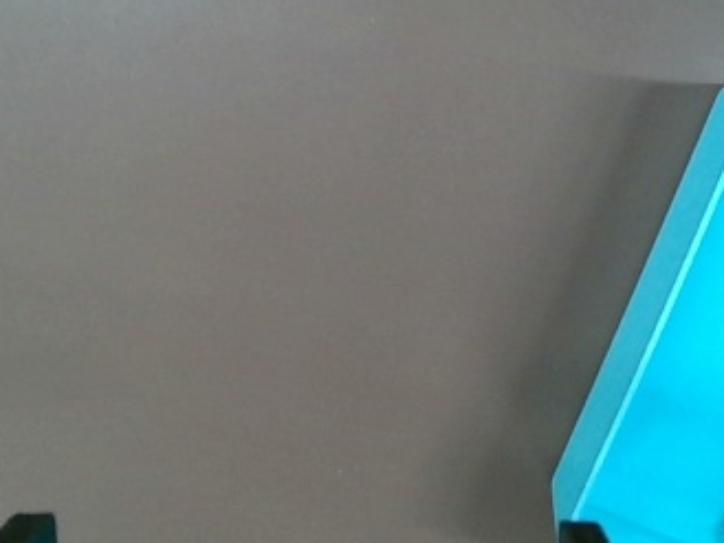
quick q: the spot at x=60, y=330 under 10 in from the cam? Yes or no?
No.
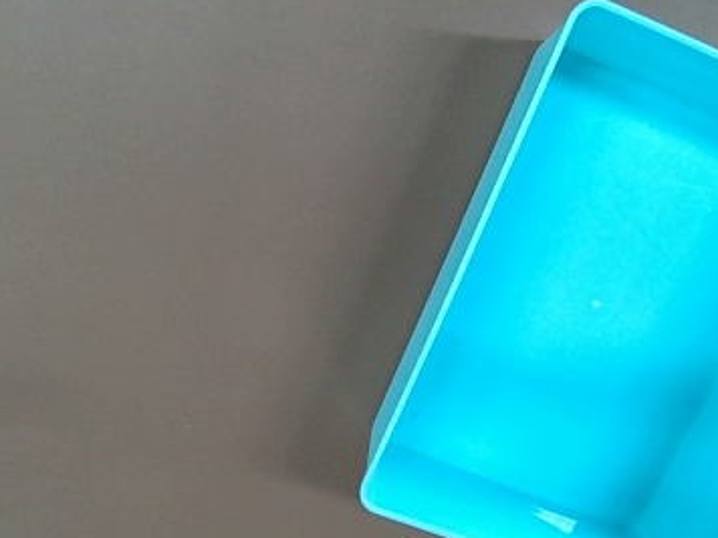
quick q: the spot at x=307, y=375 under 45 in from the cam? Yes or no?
Yes.
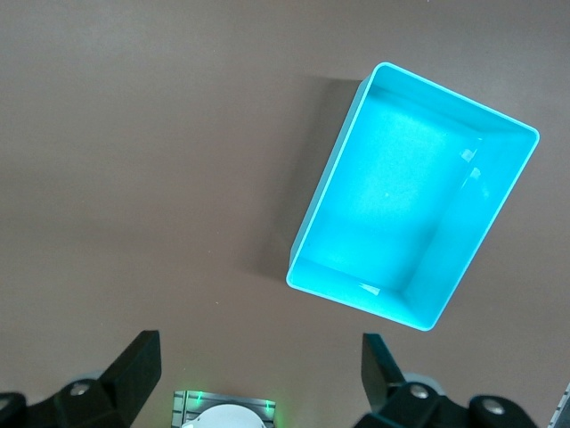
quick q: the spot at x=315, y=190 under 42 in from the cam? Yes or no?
Yes.
